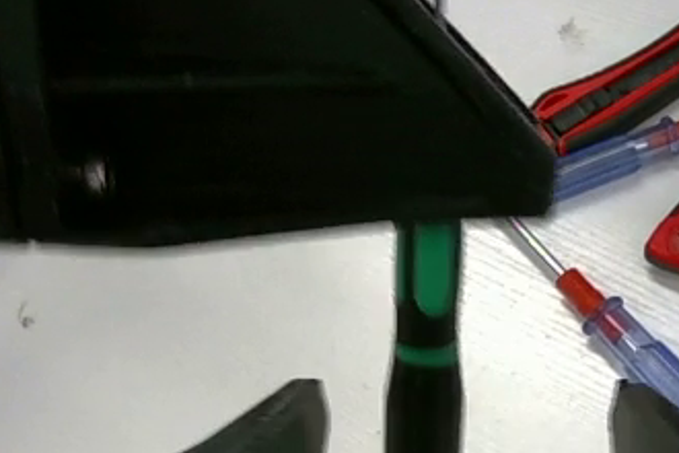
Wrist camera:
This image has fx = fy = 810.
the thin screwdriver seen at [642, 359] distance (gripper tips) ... 22.7 cm
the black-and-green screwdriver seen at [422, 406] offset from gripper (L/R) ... left 0.8 cm
